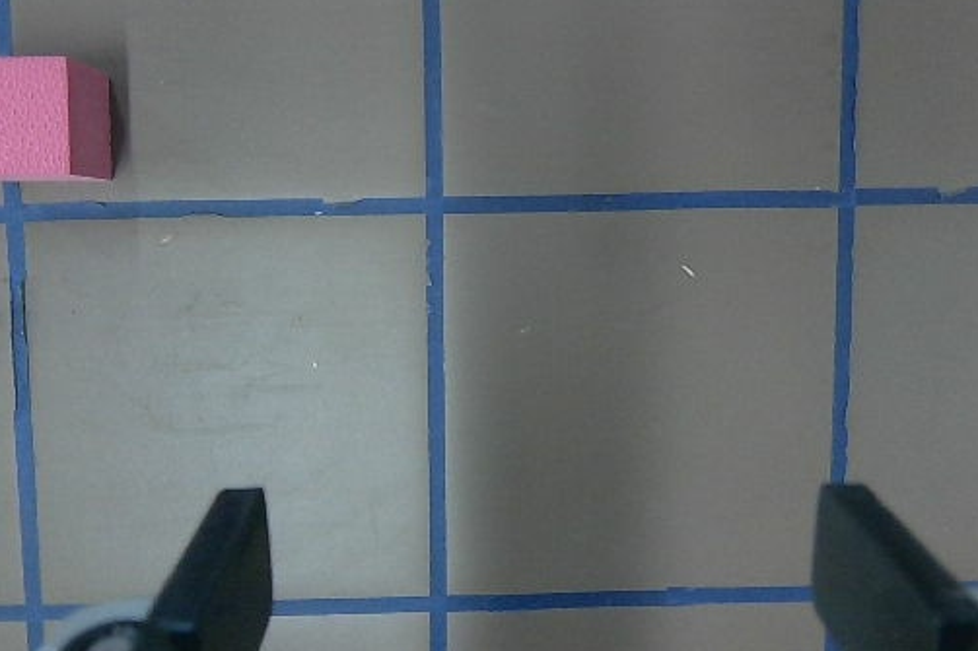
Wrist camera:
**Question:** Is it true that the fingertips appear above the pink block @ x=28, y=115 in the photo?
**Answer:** No.

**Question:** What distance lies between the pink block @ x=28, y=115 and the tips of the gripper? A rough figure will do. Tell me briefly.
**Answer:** The distance separating the pink block @ x=28, y=115 from the fingertips is 0.40 m.

